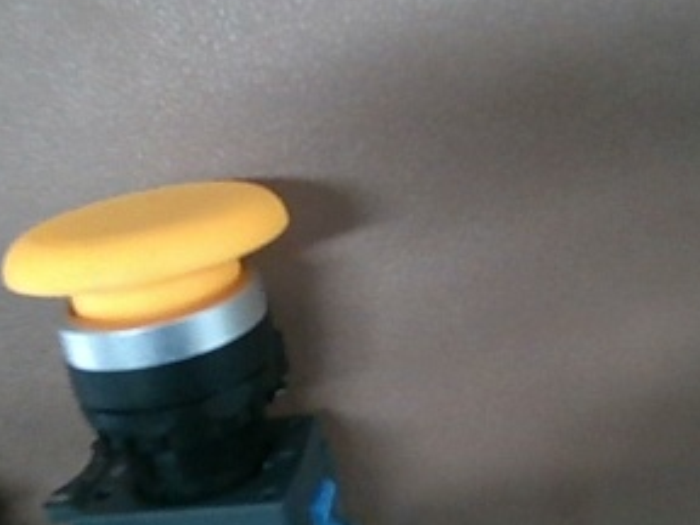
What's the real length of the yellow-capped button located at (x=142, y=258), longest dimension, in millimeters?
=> I'd guess 35mm.
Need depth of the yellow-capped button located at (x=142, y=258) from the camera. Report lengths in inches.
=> The camera is 4.4in from the yellow-capped button located at (x=142, y=258).
